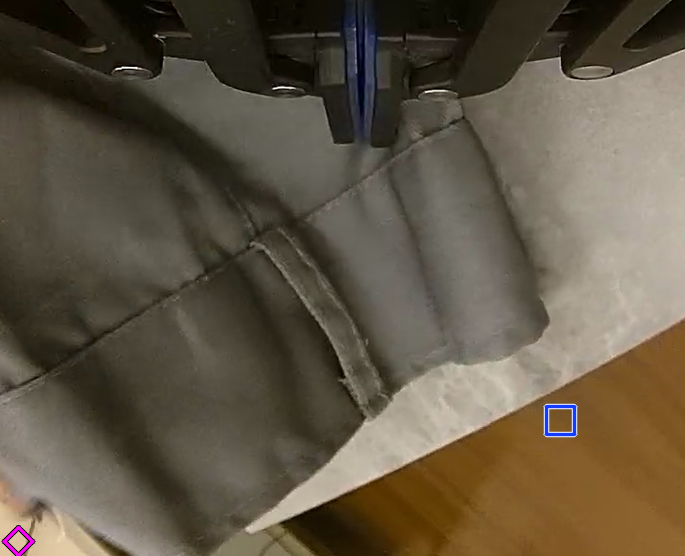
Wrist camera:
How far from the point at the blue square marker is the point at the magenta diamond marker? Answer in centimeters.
138.5
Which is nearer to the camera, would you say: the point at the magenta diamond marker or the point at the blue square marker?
point at the blue square marker
